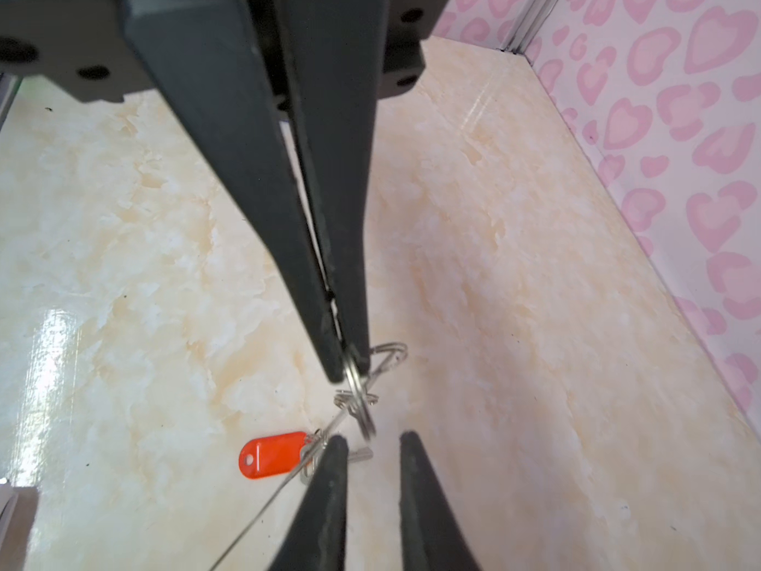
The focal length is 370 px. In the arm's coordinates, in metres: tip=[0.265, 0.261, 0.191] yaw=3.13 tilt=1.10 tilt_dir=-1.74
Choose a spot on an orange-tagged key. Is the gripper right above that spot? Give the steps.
Orange-tagged key: at (269, 455)
Where the gripper would land: (288, 493)
Gap right in the image ≈ -0.015 m
Gap up in the image ≈ 0.020 m
Image right, in the arm's axes = (cos(yaw), sin(yaw)) = (cos(3.13), sin(3.13)) = (-1.000, 0.012)
Image up, in the arm's axes = (-sin(yaw), cos(yaw)) = (-0.012, -1.000)
Move = gap right · image right + gap up · image up = -0.015 · (-1.000, 0.012) + 0.020 · (-0.012, -1.000) = (0.015, -0.020) m
Target = tip + move = (0.265, 0.261) + (0.015, -0.020) = (0.280, 0.241) m
Length of the move = √(0.015² + (-0.020)²) = 0.025 m
Lined up (within 0.02 m)? 0.025 ≥ 0.02, so no
